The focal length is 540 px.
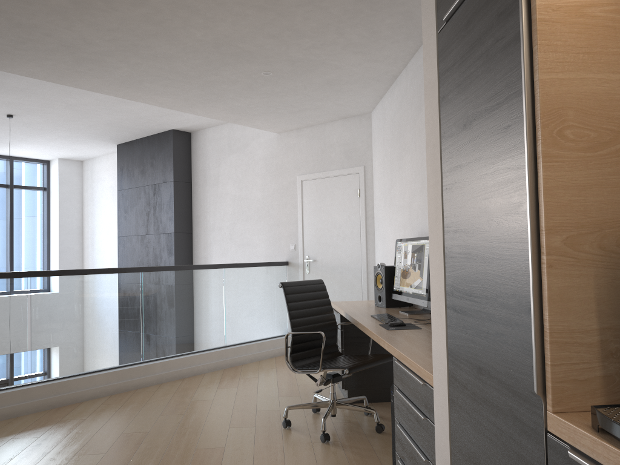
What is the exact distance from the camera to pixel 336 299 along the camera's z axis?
609cm

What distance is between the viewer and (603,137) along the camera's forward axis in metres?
1.14

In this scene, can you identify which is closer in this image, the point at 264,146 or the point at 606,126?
the point at 606,126

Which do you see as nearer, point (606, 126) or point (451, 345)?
point (606, 126)

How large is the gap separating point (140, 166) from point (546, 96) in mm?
7677

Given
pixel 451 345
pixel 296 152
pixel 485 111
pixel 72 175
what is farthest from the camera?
pixel 72 175

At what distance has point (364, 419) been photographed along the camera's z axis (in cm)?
381

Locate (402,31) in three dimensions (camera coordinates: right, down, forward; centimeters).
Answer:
(63, -138, 368)

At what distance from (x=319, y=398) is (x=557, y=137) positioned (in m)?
3.14

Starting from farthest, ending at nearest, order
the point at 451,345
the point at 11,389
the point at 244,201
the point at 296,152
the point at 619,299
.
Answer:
the point at 244,201 → the point at 296,152 → the point at 11,389 → the point at 451,345 → the point at 619,299

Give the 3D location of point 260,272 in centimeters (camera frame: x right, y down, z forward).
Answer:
(-58, 47, 623)

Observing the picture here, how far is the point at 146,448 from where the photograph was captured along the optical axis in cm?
333

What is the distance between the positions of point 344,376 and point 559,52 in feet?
9.85

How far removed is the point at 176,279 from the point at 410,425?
11.8 ft

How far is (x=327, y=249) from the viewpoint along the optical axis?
20.3ft

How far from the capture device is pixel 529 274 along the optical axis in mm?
1181

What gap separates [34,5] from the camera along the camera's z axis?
10.5ft

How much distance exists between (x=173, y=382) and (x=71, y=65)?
115 inches

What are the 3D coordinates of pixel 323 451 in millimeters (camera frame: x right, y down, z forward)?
(82, 1314, 3224)

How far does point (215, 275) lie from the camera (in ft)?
18.8

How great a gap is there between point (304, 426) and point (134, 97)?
3373 mm

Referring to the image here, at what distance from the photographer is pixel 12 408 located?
405 cm

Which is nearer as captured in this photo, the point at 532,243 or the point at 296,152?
the point at 532,243
